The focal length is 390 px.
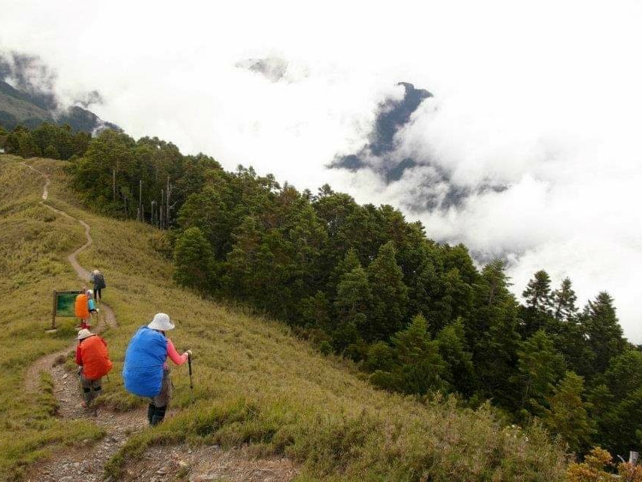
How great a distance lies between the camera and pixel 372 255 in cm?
4672

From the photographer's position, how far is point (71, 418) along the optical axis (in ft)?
33.4

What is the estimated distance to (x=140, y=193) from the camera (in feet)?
206

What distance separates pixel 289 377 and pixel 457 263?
3591cm

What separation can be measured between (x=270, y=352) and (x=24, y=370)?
1348 centimetres

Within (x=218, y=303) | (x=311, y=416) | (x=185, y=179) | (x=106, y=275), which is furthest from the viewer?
(x=185, y=179)

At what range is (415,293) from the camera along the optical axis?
42973 mm

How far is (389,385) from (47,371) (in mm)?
23411

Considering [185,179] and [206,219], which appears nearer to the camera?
[206,219]

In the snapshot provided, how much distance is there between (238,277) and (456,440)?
38.2 meters

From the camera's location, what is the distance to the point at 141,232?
183ft

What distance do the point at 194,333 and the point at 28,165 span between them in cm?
6942

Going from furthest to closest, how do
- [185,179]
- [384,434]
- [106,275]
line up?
1. [185,179]
2. [106,275]
3. [384,434]

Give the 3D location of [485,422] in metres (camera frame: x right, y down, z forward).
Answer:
(2.83, 3.12, 6.89)

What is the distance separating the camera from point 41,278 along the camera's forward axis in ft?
93.3

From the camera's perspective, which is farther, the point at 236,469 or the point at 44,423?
the point at 44,423

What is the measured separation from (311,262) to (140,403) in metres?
35.1

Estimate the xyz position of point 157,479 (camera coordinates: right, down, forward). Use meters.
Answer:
(-2.77, 4.03, 6.60)

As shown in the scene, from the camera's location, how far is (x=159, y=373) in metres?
7.55

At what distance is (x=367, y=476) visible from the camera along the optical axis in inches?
228

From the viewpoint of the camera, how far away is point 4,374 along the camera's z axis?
44.3ft

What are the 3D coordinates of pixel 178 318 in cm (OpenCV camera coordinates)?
(-891, 488, 2443)

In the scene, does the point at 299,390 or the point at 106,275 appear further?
the point at 106,275
